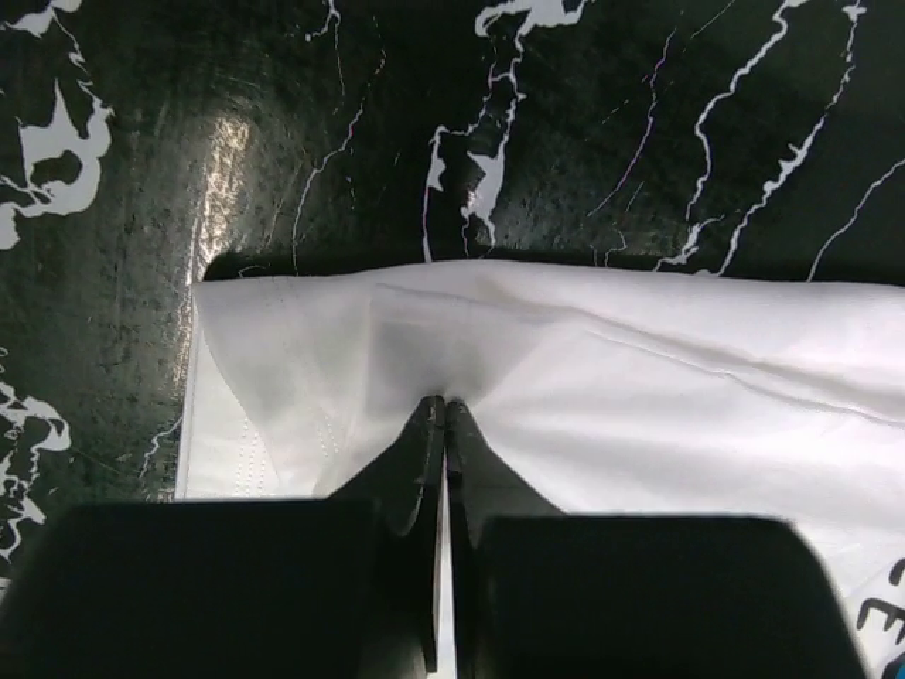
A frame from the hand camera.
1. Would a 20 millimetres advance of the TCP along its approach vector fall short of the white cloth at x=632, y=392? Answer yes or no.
No.
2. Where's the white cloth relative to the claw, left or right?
right
